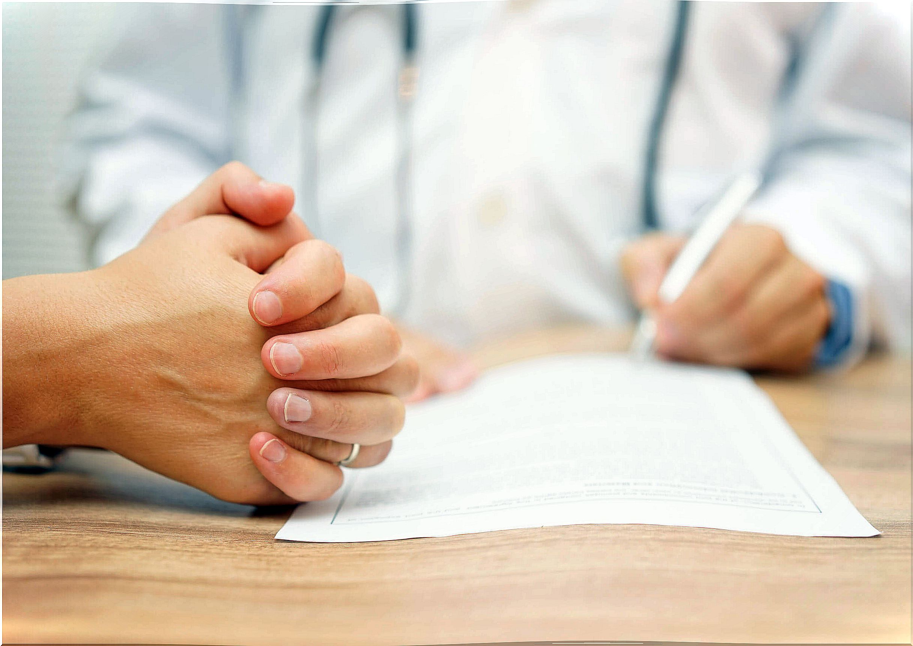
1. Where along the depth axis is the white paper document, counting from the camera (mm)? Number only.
317
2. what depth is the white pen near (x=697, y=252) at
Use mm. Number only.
486
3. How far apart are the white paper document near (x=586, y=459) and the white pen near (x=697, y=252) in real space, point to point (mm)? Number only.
212
